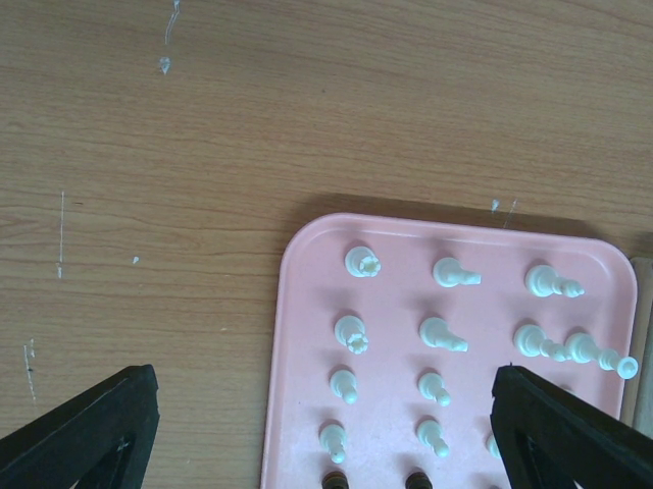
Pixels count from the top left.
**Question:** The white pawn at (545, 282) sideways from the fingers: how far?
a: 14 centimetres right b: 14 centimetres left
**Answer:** a

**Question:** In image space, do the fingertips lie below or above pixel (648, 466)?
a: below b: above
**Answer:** b

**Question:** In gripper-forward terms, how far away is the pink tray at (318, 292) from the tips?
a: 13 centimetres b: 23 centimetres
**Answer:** a

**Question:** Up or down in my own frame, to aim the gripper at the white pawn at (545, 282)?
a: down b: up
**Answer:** a

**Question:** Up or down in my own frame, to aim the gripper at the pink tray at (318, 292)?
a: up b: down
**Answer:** b

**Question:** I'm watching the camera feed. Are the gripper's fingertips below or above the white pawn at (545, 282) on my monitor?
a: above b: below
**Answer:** b

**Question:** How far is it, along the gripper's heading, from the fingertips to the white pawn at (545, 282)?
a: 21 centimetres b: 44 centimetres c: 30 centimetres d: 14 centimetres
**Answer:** d

